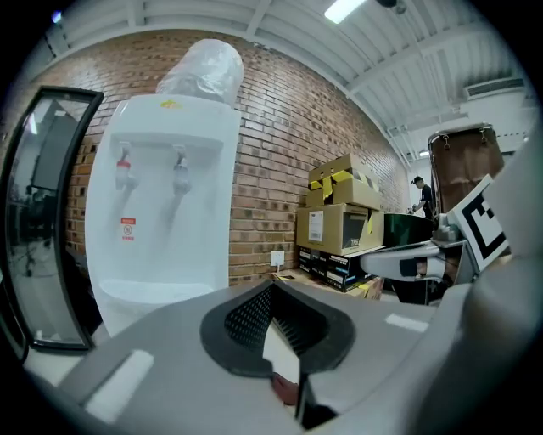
1. how far is point <232, 120> from point <379, 150> in real life
Reply in plain English.
Approximately 2485 millimeters.
2. how far is point <370, 166> from point <300, 191> in real life
Reply in plain English.
Approximately 1293 millimeters.
3. how far is point <187, 202> from point <168, 250> in real life
Reply in plain English.
Approximately 99 millimeters.
4. From where this photo was taken, how far away is point <300, 191>? Reply in plain English.
824 millimeters or so.
5. i need the depth for point <379, 150>
Reply in plain English.
Point <379, 150> sits about 1585 millimeters away.
6. How far away does point <168, 250> sit from the point where this was shot? Reply in plain English.
202 millimeters or so.
